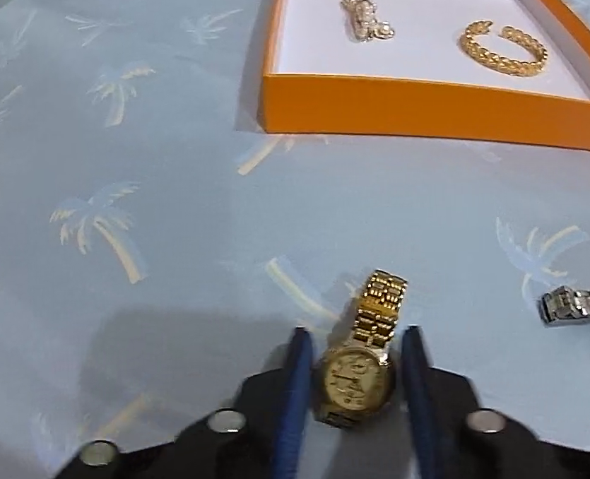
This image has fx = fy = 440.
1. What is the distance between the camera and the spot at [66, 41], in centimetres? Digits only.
24.1
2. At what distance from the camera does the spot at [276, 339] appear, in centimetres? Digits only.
13.3
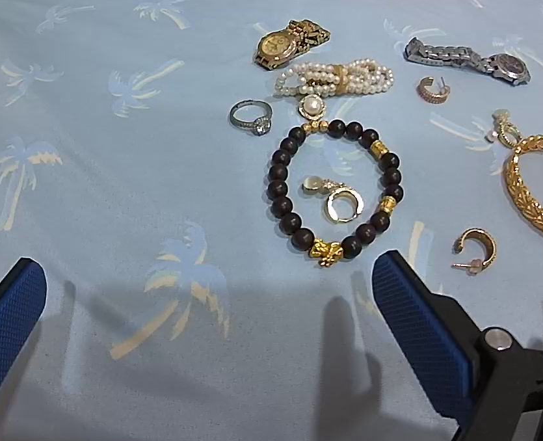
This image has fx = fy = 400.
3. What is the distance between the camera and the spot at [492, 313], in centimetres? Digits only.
13.3
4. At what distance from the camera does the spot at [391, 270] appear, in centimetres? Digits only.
11.0
